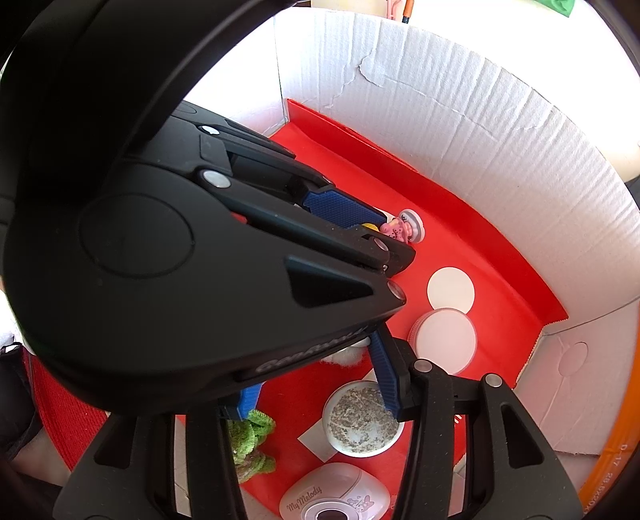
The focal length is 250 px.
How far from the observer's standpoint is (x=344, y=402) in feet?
0.285

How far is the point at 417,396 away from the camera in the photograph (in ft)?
0.203

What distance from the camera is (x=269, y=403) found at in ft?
0.417

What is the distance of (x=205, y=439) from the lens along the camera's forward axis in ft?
0.151

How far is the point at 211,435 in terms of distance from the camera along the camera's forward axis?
4.8cm

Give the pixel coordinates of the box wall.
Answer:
[459,119]

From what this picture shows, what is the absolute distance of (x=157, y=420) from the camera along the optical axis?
4.8cm

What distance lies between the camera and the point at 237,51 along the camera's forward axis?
10.6cm

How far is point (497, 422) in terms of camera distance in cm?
4.4
